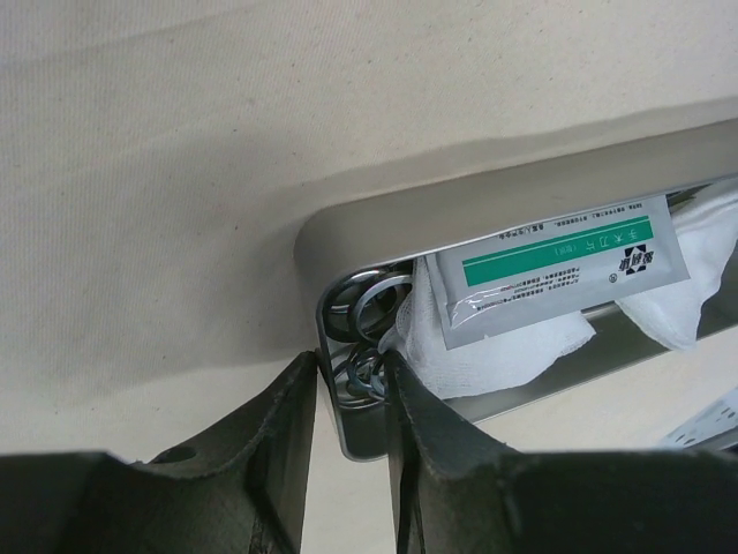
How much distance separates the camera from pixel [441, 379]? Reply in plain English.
The range from the camera to pixel [441, 379] is 5.7 inches.
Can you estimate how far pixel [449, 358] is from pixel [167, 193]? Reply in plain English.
Pixel [167, 193] and pixel [449, 358] sit about 3.6 inches from each other.
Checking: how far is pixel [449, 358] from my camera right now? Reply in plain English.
Relative to the camera, pixel [449, 358] sits at a depth of 5.6 inches.
